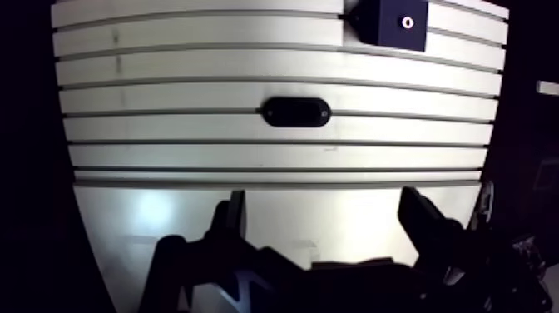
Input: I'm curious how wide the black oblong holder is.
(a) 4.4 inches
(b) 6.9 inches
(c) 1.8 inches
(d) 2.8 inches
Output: (c)
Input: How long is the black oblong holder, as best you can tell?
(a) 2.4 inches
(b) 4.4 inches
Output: (b)
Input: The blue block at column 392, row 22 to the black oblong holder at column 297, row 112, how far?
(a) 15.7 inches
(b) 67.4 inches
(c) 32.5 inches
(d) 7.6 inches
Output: (d)
